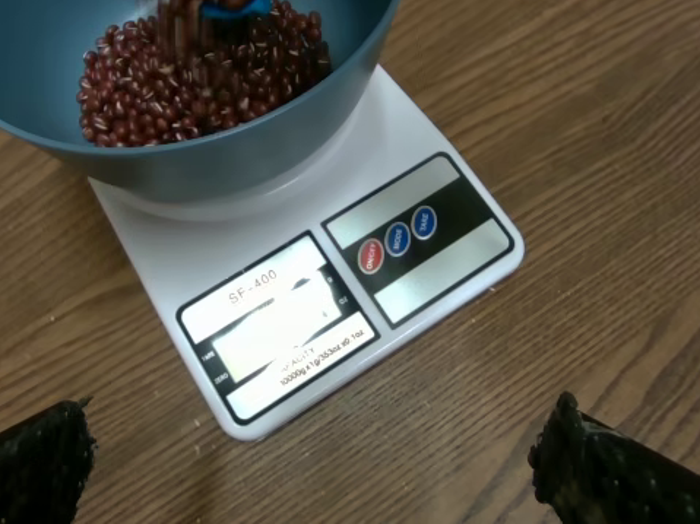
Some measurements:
In the plane normal to the approach direction, the tool must move to align with the bowl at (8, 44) by 13 cm left and 7 cm up.
Relative to my fingers, the display at (274, 326) is on my left.
Measured sideways from the fingers, the position of the scale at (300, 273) is 1 cm left.
The bowl has a depth from the camera of 19 cm.
Measured along the approach axis, the fingertips are short of the scale by 11 cm.
